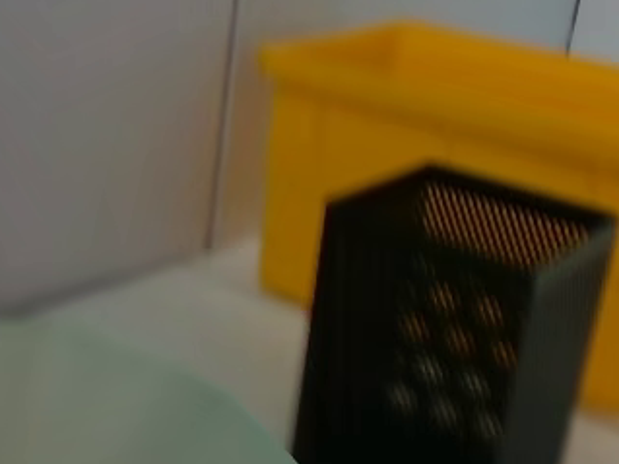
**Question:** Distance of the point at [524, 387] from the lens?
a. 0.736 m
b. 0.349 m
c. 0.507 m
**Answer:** b.

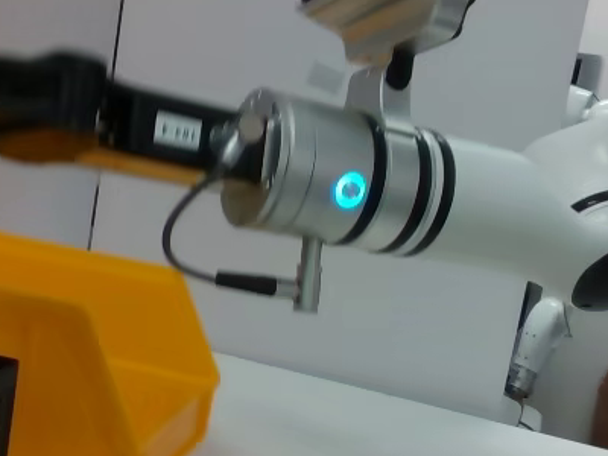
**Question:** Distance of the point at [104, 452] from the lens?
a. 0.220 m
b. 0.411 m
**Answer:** b.

